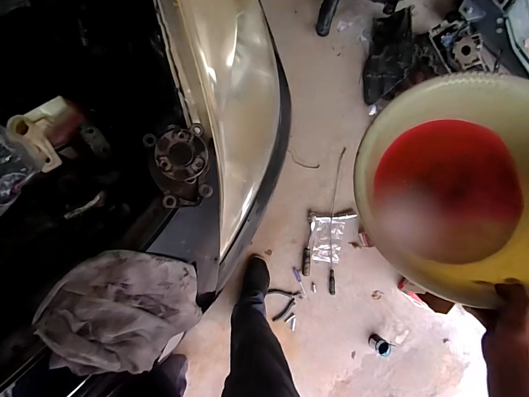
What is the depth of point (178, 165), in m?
0.364
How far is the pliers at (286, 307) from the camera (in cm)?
127.6
